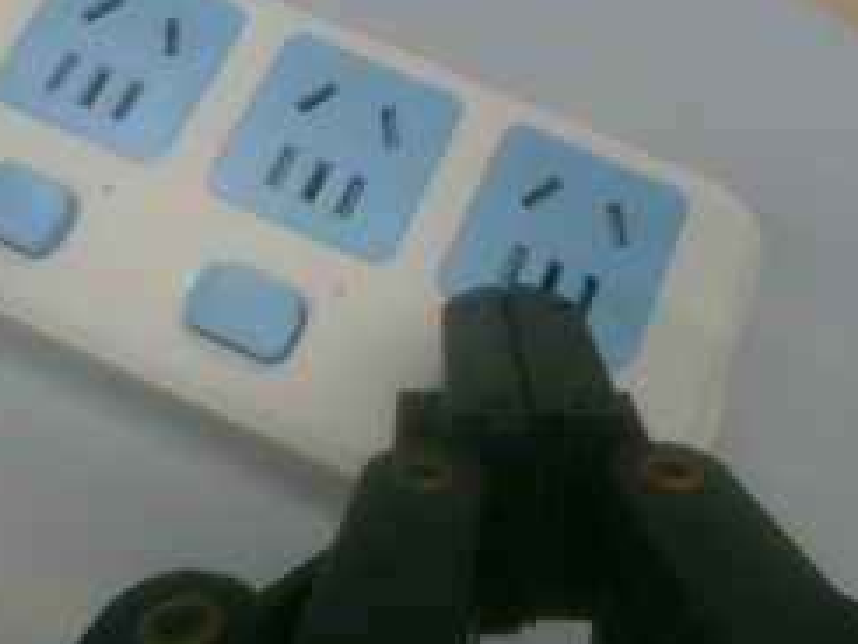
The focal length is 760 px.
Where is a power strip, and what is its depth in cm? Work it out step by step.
Pixel: (239, 194)
Edges: (179, 391), (332, 26)
Apparent size = √((332 - 179)² + (391 - 26)²) = 396 px
Actual size ≈ 7.0 cm
Depth = focal length · actual size / apparent size = 760 · 7.0 / 396 = 13.4 cm
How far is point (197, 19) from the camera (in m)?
0.136
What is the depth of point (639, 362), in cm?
12.4
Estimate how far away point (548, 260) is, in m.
0.127
